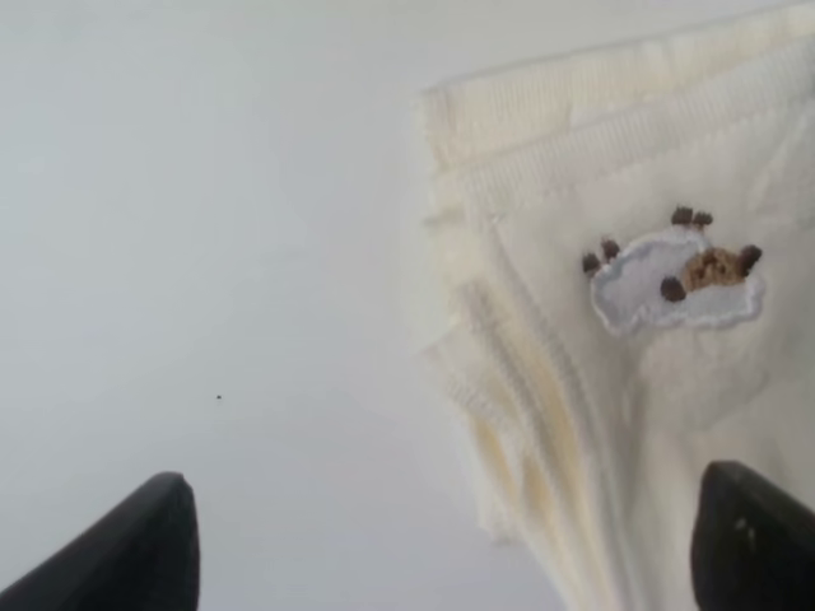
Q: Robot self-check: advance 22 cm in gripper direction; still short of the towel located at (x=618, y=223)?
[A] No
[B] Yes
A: A
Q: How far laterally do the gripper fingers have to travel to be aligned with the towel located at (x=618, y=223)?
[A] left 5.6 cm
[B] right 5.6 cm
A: B
